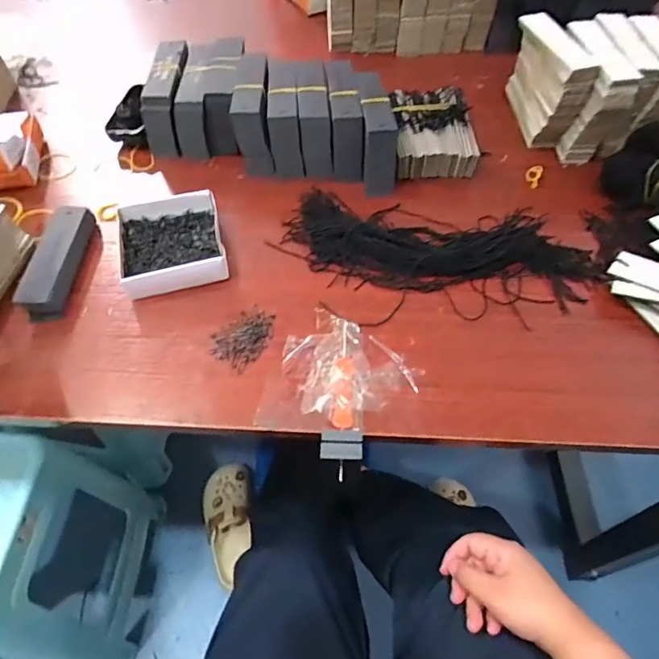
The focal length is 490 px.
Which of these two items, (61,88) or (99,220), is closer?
(99,220)

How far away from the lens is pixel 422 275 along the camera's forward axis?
1.600 ft

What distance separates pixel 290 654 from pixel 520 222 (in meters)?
0.520

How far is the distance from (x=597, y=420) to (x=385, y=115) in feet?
1.233

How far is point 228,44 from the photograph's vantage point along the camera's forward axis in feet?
2.070

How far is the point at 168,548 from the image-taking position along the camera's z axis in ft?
3.466

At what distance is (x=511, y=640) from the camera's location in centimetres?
44.4

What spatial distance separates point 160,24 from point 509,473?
1.134m

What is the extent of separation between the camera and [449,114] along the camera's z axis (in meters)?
0.602

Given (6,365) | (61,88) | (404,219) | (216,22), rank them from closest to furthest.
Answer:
(6,365) → (404,219) → (61,88) → (216,22)

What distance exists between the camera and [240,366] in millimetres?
434

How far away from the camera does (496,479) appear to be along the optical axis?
1145 mm

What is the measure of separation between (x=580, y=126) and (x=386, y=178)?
24.0 cm

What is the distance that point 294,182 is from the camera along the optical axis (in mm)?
593

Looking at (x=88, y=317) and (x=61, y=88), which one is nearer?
(x=88, y=317)

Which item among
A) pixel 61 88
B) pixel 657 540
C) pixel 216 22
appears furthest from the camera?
pixel 657 540

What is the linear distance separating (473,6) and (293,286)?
0.560m

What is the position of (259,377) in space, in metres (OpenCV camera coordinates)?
(-0.061, 0.042, 0.430)

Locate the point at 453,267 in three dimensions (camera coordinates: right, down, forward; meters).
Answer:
(0.123, -0.061, 0.487)

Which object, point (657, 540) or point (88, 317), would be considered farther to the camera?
point (657, 540)

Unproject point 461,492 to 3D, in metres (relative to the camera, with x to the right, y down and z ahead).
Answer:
(0.296, 0.367, 1.105)

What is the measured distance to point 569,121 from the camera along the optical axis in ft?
1.929

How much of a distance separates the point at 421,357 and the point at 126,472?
2.801ft
